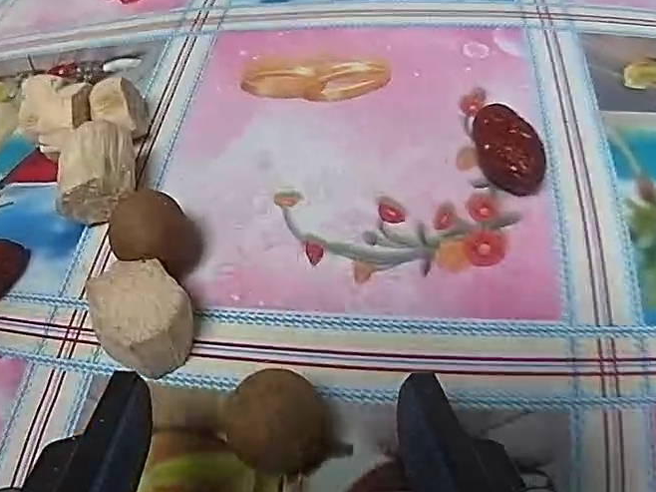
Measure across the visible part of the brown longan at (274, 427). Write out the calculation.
True size ≈ 2.3 cm
Edges: (237, 456), (320, 394)
Size in the image = √((320 − 237)² + (456 − 394)²) = 104 px
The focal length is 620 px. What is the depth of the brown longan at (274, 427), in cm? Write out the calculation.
Depth = focal length × true size / size in the image = 620 × 2.3 / 104 = 13.7 cm
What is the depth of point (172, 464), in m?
0.139
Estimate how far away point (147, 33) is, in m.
0.260
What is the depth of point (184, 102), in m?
0.223
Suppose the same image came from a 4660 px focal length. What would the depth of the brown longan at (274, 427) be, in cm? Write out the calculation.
Depth = focal length × true size / size in the image = 4660 × 2.3 / 104 = 103.1 cm
